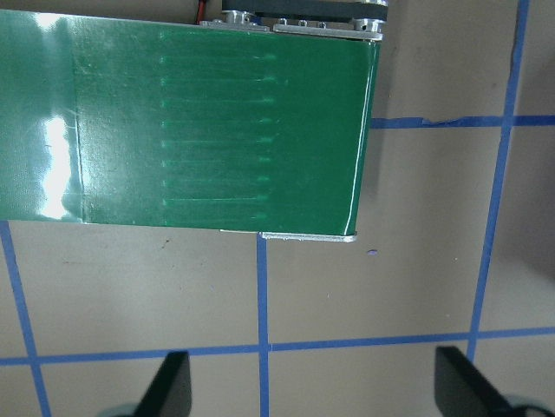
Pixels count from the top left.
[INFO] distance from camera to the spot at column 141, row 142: 29.9 centimeters
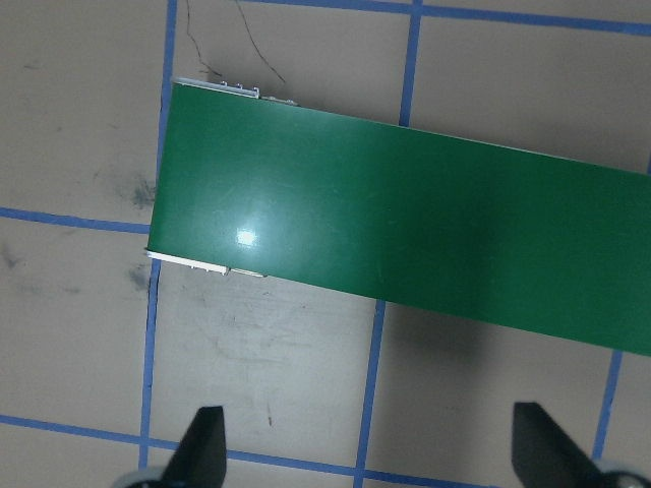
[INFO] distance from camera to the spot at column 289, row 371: 50.4 centimeters
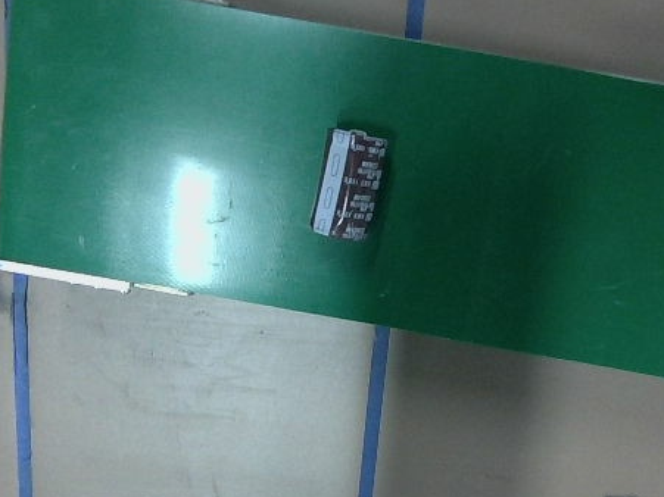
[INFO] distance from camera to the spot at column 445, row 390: 45.0 centimeters
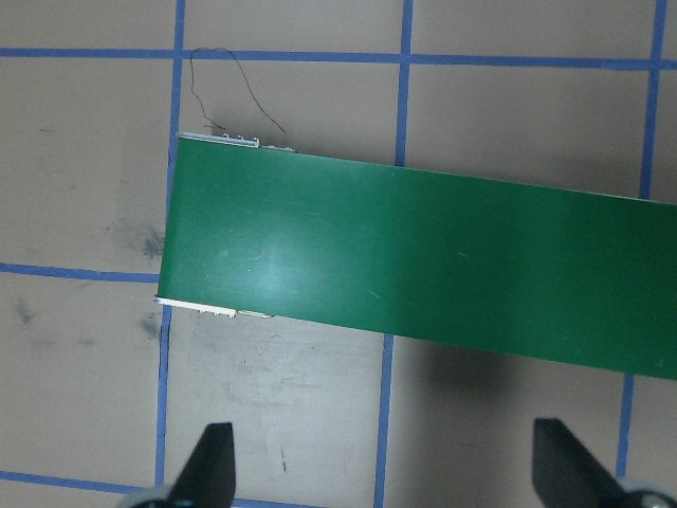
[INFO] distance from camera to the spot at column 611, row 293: 42.5 centimeters
